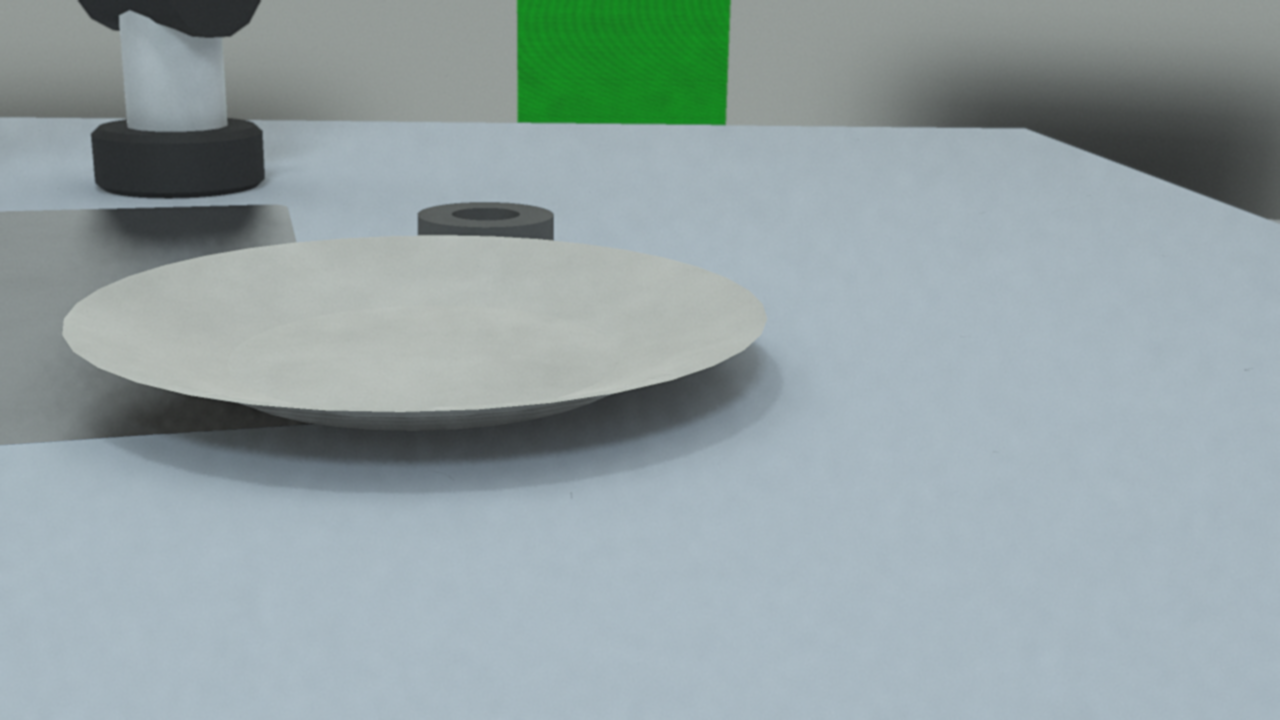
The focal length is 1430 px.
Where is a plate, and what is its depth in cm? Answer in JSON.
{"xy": [415, 328], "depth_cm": 52.7}
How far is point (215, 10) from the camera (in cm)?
78.2
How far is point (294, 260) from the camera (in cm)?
56.9
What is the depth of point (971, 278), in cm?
64.5
